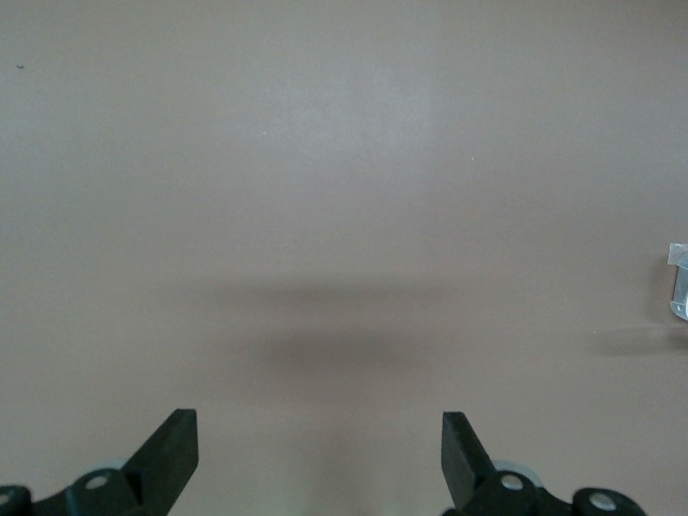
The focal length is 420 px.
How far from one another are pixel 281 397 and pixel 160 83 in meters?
0.453

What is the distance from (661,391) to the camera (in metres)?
0.615

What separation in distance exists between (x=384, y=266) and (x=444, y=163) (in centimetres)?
15.8

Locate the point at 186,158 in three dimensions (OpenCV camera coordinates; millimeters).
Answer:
(-210, -136, 543)

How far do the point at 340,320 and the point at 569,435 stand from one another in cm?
39.2

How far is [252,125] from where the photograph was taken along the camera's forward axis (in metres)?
0.537

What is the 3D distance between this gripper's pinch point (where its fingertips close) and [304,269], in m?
0.414

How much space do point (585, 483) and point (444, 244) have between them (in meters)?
0.442

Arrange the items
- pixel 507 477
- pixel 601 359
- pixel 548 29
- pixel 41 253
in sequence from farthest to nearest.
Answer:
pixel 601 359 > pixel 41 253 > pixel 548 29 > pixel 507 477

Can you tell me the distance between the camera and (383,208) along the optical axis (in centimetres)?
55.9

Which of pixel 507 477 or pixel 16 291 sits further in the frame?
pixel 16 291

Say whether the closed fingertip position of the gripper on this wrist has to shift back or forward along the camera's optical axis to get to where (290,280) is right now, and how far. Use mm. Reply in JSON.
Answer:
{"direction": "forward", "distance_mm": 409}

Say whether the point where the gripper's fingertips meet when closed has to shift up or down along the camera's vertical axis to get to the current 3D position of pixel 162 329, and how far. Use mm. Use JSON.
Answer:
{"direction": "down", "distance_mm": 32}

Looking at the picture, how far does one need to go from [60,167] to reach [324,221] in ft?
1.155

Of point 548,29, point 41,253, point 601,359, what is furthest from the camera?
point 601,359

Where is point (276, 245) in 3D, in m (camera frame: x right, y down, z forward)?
(-0.095, -0.023, 0.565)

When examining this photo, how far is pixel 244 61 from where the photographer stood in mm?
524

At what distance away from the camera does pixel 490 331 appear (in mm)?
593

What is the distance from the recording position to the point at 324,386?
0.602 metres

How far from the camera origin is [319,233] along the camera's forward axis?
56.3 centimetres

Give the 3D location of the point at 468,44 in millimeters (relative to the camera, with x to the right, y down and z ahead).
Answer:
(153, -277, 525)

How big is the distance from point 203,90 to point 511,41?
397 mm

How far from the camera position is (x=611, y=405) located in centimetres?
61.8

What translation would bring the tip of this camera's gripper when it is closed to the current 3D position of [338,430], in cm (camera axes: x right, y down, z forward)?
(-0.3, 18.6, 45.1)

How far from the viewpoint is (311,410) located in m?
0.609

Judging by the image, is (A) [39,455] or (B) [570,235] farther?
(A) [39,455]

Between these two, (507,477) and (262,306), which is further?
(262,306)
